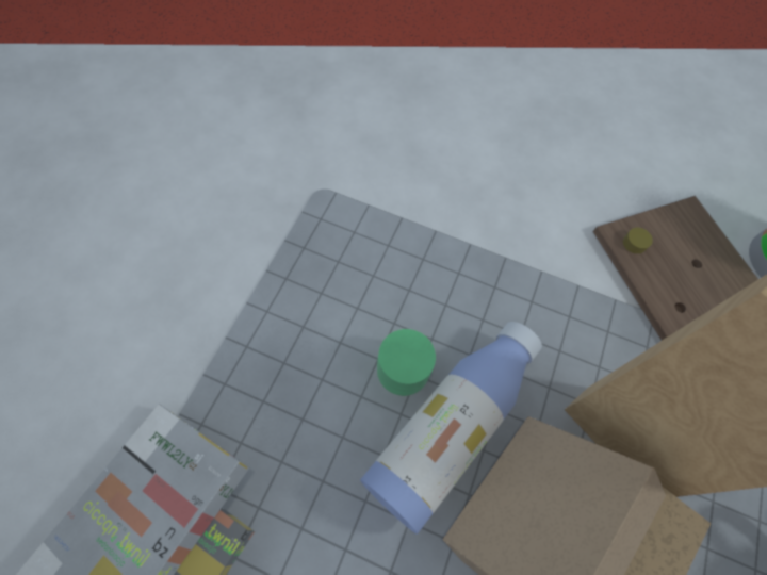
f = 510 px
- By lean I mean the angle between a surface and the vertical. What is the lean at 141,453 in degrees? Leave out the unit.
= 72
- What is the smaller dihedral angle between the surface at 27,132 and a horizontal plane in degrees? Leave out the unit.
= 0
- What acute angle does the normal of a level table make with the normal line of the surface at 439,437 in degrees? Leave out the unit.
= 5
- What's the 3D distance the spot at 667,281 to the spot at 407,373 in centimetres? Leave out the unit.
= 23.5
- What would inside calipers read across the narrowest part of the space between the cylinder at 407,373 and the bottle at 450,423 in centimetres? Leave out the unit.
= 0.9
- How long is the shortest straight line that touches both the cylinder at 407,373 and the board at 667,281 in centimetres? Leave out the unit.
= 18.2
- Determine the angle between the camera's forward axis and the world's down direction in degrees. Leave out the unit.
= 26
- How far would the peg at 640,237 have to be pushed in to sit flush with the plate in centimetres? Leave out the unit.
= 1.0
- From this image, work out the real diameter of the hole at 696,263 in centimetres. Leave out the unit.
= 0.9
